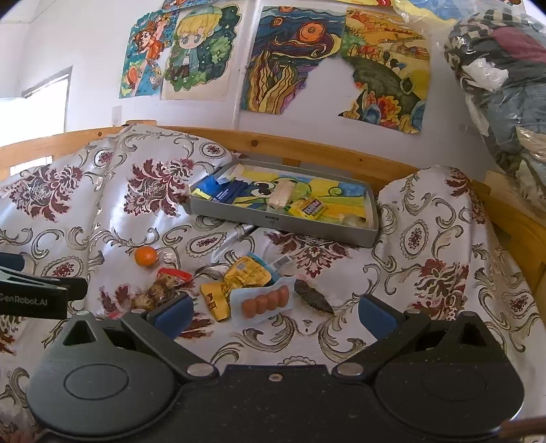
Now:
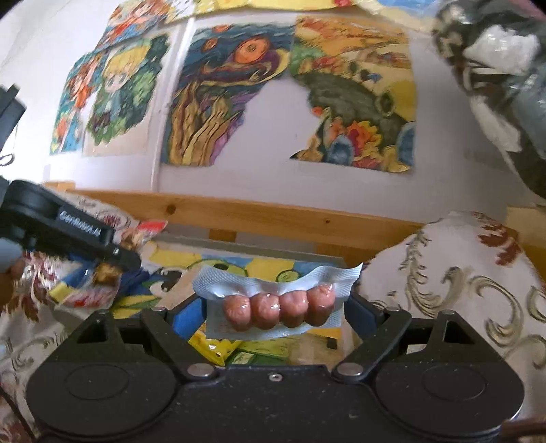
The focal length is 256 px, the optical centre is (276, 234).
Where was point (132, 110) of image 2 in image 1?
[211, 66]
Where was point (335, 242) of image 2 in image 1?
[365, 173]
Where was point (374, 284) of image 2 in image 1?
[386, 196]
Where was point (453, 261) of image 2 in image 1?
[428, 190]
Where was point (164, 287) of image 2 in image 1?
[261, 192]
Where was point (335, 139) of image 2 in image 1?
[369, 105]
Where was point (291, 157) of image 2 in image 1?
[338, 115]
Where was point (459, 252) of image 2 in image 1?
[432, 186]
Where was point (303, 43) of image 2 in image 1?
[351, 32]
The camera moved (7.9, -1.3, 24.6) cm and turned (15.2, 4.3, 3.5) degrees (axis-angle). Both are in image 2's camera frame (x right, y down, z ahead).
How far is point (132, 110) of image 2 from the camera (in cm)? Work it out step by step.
Same point in image 1: (211, 66)
Lens distortion: too large to triangulate
Estimated depth ≈ 51.5 cm
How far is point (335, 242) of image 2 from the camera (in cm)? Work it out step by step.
Same point in image 1: (365, 173)
Lens distortion: too large to triangulate
Estimated depth ≈ 40.7 cm
